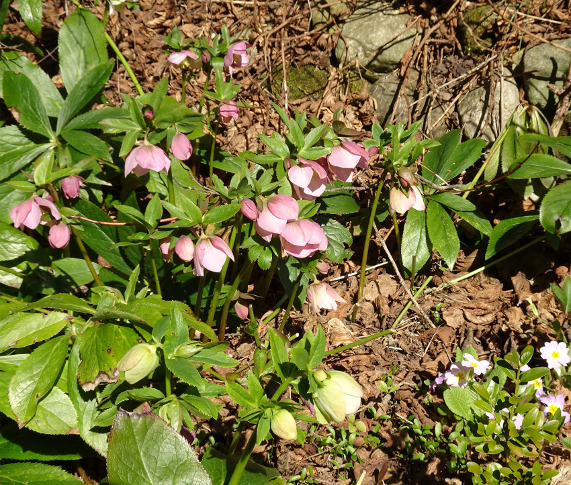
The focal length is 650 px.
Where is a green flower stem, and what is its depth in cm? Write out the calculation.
Location: (367, 247)
Opposite edges: (353, 321), (383, 172)
Apparent size = √((383 - 353)² + (321 - 172)²) = 152 px
Real size ≈ 23.2 cm
Distance from the camera = focal length · real size / apparent size = 650 · 23.2 / 152 = 99.2 cm
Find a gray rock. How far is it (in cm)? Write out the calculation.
Location: (405, 101)
Opposite edges: (374, 83), (445, 129)
Apparent size = √((445 - 374)² + (129 - 83)²) = 85 px
Real size ≈ 16.1 cm
Distance from the camera = focal length · real size / apparent size = 650 · 16.1 / 85 = 123.1 cm
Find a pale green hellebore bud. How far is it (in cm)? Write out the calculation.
Location: (336, 396)
Opposite edges: (329, 422), (342, 372)
Apparent size = √((342 - 329)² + (422 - 372)²) = 52 px
Real size ≈ 5.3 cm
Distance from the camera = focal length · real size / apparent size = 650 · 5.3 / 52 = 66.2 cm
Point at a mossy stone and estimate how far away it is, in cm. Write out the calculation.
Location: (303, 82)
Opposite edges: (275, 80), (326, 83)
Apparent size = √((326 - 275)² + (83 - 80)²) = 51 px
Real size ≈ 10.3 cm
Distance from the camera = focal length · real size / apparent size = 650 · 10.3 / 51 = 131.3 cm
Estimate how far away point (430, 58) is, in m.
1.244
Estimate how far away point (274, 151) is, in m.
0.798
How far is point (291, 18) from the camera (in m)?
1.342
